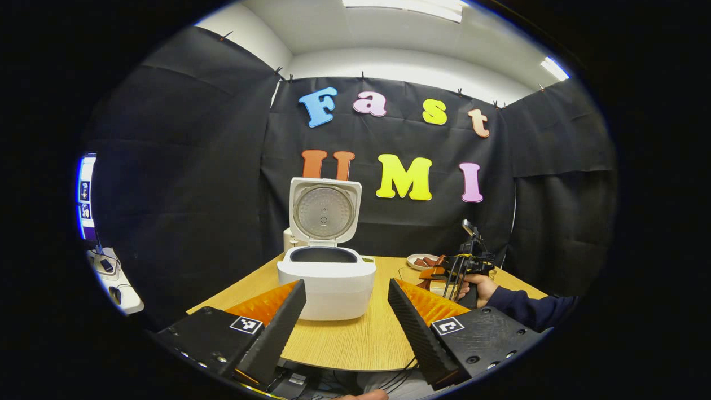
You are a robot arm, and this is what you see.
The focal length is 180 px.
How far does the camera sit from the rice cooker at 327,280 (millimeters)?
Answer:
311 mm
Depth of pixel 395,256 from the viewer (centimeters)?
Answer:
98.4 cm
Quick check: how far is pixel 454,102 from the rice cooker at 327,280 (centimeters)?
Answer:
144.1 cm
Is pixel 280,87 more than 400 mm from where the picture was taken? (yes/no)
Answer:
yes
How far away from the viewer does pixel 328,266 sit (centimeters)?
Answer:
35.2 cm
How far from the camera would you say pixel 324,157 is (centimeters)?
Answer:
102.9 cm
